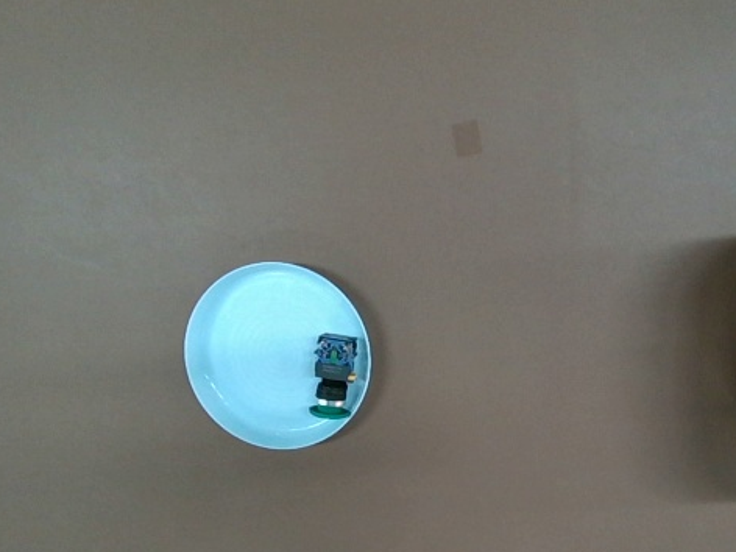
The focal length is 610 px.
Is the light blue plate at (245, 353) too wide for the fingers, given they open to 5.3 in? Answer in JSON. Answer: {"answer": true}
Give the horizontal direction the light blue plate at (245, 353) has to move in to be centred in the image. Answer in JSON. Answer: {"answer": "right"}
